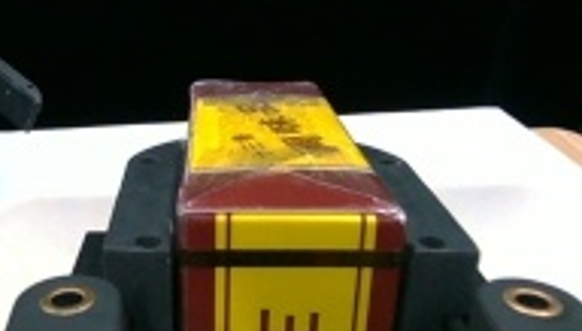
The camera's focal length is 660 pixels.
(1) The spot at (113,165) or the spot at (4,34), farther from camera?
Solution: The farther one is the spot at (4,34).
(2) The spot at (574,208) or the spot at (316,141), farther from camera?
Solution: The farther one is the spot at (574,208).
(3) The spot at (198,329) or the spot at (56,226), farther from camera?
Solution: The farther one is the spot at (56,226).
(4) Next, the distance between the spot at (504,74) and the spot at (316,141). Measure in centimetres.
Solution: About 121.6 centimetres.
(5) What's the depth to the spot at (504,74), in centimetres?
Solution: About 124.5 centimetres from the camera.
